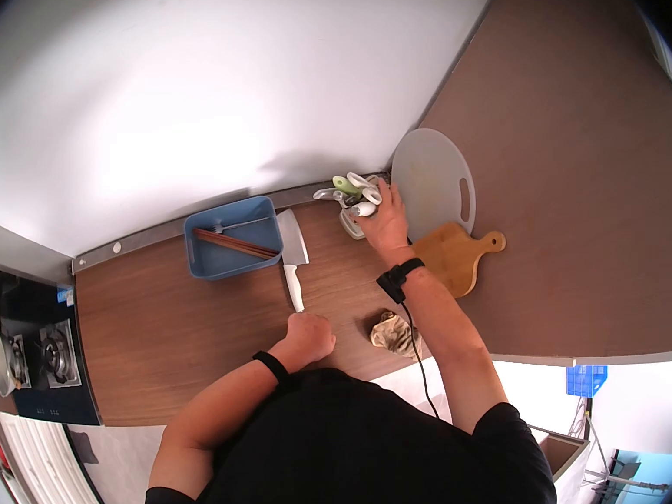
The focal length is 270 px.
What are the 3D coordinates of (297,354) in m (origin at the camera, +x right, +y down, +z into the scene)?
(-0.061, 0.166, 0.408)

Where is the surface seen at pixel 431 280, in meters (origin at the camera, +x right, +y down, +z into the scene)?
(0.169, 0.048, 0.450)

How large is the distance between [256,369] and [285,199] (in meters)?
0.485

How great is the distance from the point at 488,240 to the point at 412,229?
0.296 m

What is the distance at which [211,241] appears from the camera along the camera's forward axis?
26.08 inches

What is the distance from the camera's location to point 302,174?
735 mm

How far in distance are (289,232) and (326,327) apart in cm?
33.9

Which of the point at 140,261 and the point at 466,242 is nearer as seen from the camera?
the point at 466,242

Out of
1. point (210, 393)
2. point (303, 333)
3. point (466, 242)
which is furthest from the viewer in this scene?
point (466, 242)

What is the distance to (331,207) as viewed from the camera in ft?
2.559

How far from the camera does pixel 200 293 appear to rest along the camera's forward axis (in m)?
0.648

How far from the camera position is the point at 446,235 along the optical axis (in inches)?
22.83

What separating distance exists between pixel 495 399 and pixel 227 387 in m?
0.372

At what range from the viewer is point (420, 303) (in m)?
0.446

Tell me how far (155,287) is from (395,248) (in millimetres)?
645

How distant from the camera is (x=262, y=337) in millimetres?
644

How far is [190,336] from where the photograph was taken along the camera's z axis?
0.619 m

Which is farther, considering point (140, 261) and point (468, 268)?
point (140, 261)

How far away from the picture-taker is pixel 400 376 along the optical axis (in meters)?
1.403

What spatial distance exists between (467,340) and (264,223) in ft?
2.009

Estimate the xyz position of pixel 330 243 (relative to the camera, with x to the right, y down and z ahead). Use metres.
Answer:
(-0.014, -0.024, 0.736)

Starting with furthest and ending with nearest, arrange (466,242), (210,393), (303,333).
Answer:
(466,242) → (303,333) → (210,393)

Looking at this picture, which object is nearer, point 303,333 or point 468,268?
point 303,333
